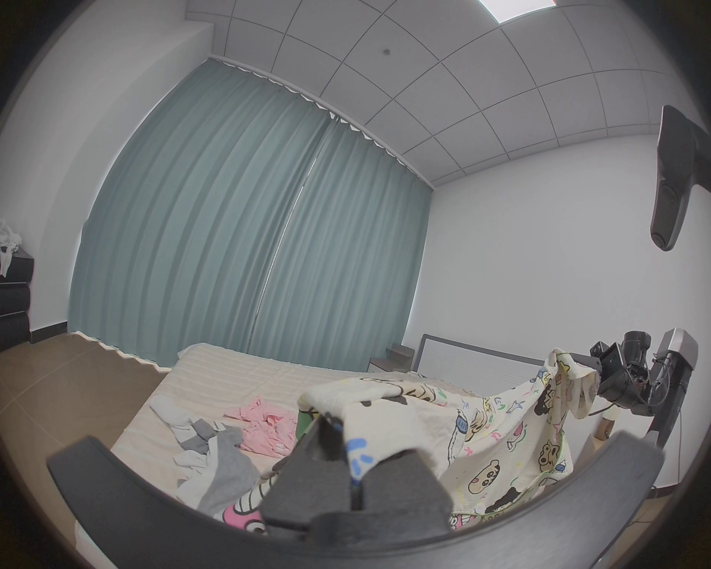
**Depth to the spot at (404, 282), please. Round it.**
225 centimeters

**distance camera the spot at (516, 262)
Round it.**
136 centimeters

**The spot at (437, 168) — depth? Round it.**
215 centimeters

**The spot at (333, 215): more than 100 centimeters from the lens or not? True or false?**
True

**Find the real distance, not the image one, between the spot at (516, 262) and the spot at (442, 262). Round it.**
83 centimeters

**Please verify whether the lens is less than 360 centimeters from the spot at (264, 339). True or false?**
True

